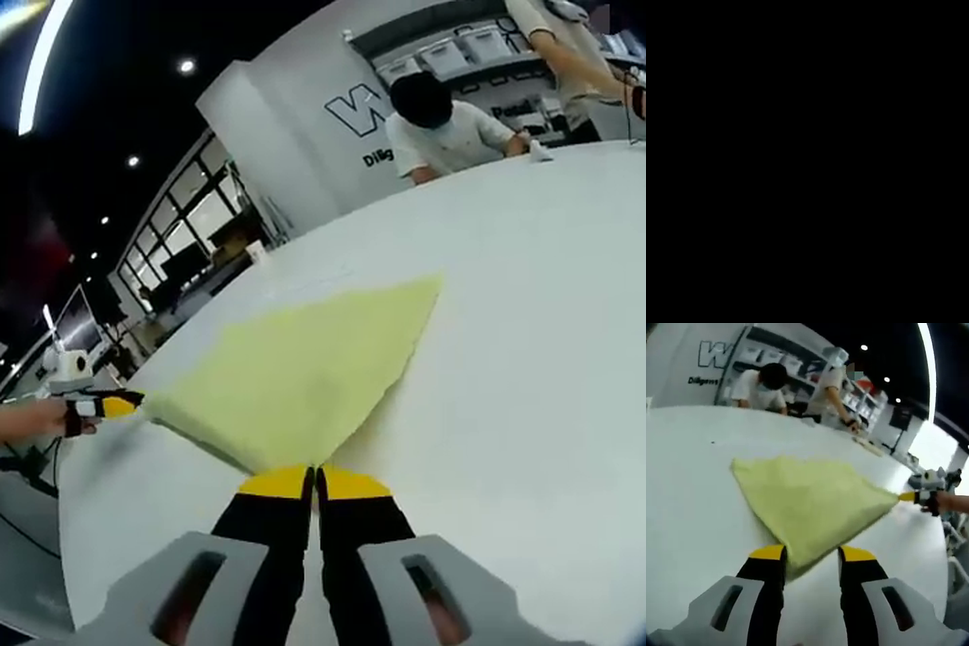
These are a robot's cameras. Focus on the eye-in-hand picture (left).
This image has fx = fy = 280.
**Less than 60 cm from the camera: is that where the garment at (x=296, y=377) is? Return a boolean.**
true

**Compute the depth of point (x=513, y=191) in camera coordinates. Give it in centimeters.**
~38.1 cm

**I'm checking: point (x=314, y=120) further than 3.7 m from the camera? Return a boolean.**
false

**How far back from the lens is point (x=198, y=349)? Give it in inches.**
~21.6 in

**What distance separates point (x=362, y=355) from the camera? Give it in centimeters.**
~22.9 cm

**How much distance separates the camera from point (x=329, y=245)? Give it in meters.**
~0.702 m

